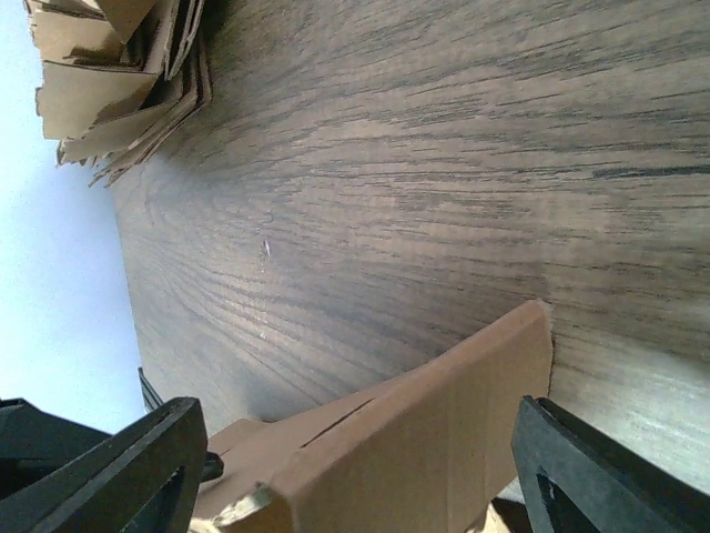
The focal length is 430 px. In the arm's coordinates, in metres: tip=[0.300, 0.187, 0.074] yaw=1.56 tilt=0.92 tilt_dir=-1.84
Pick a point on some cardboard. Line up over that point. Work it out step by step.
Cardboard: pixel (411, 454)
Where the gripper would land: (360, 422)
Gap right in the image ~ 0.006 m
Gap up in the image ~ -0.009 m
Image right, in the arm's axes = (cos(yaw), sin(yaw)) = (cos(1.56), sin(1.56)) = (0.011, 1.000)
Image up, in the arm's axes = (-sin(yaw), cos(yaw)) = (-1.000, 0.011)
Move = gap right * image right + gap up * image up = 0.006 * (0.011, 1.000) + (-0.009) * (-1.000, 0.011) = (0.009, 0.006) m
Goal = tip + move = (0.300, 0.187) + (0.009, 0.006) = (0.309, 0.193) m
Length of the move = sqrt(0.009**2 + 0.006**2) = 0.011 m
Lined up before moving (within 0.02 m)? 0.011 < 0.02, so yes
